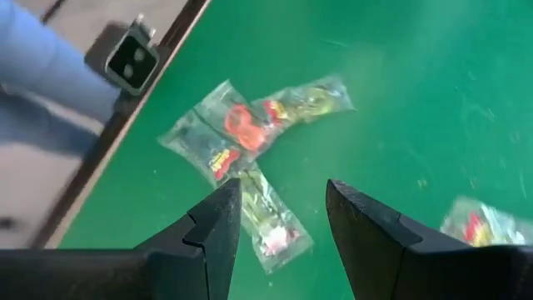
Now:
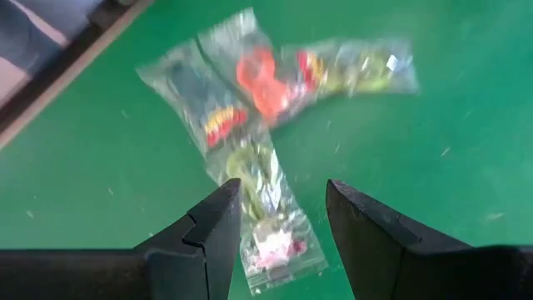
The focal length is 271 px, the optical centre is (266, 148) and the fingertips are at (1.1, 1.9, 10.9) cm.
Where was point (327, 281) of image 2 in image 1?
[317, 254]
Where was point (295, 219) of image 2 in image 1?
[286, 216]
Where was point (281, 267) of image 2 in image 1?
[283, 251]
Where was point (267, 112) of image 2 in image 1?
[251, 147]
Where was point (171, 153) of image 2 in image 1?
[191, 190]
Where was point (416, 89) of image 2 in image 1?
[352, 107]
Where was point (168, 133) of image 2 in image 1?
[187, 177]
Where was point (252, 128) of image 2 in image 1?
[244, 161]
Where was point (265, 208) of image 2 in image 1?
[263, 212]
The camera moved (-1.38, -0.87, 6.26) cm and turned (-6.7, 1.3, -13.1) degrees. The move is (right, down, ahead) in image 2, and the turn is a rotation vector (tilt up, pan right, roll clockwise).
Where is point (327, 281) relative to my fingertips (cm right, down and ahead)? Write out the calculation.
In image 1: (317, 254)
Lens distortion: small
With the camera's turn undone = (317, 254) rotated by (6.7, -1.3, 13.1) degrees = (288, 227)
Disparity in y = 227 - 281 = -54 px
Pixels from centre = 227 - 148 = 79 px
Depth = (focal length * move down - pixels from centre * move ahead) / disparity = (271 * (-0.87) - 79 * 6.26) / (-54) = (-235.77 - 494.54) / (-54) = -730.31 / (-54) = 13.5 cm
Right of the camera = (x - centre x) * depth / focal length = (327 - 266) * 13.5 / 271 = 3.0 cm
Down from the camera = (y - centre y) * depth / focal length = (281 - 148) * 13.5 / 271 = 6.6 cm
Offset = (right, down, depth) - fingertips = (3.0, 6.6, 13.5) - (1.1, 1.9, 10.9) = (1.9, 4.7, 2.6) cm
Between the fingers? no
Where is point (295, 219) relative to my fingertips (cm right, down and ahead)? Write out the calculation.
In image 1: (286, 216)
Lens distortion: small
With the camera's turn undone = (286, 216) rotated by (6.7, -1.3, 13.1) degrees = (267, 185)
Disparity in y = 185 - 219 = -34 px
Pixels from centre = 185 - 148 = 37 px
Depth = (focal length * move down - pixels from centre * move ahead) / disparity = (271 * (-0.87) - 37 * 6.26) / (-34) = (-235.77 - 231.62) / (-34) = -467.39 / (-34) = 13.7 cm
Right of the camera = (x - centre x) * depth / focal length = (295 - 266) * 13.7 / 271 = 1.5 cm
Down from the camera = (y - centre y) * depth / focal length = (219 - 148) * 13.7 / 271 = 3.6 cm
Offset = (right, down, depth) - fingertips = (1.5, 3.6, 13.7) - (1.1, 1.9, 10.9) = (0.4, 1.7, 2.8) cm
Between the fingers? no
